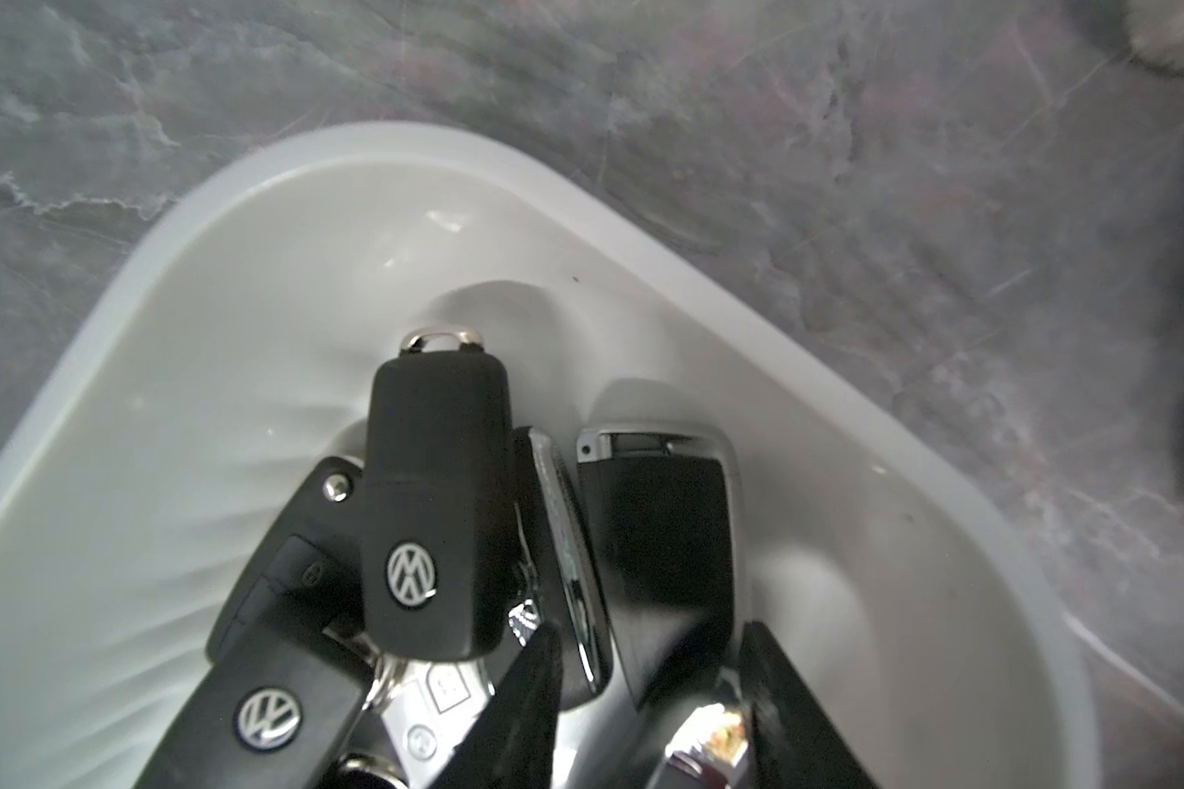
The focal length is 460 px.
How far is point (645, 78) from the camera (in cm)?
13.4
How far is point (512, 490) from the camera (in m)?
0.110
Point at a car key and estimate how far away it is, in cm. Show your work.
Location: (440, 544)
Edges: (365, 494), (511, 494)
Size in the image = 511 - 365 = 146 px
Actual size ~ 3.2 cm
Depth = focal length * actual size / size in the image = 460 * 3.2 / 146 = 10.1 cm
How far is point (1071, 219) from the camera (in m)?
0.128
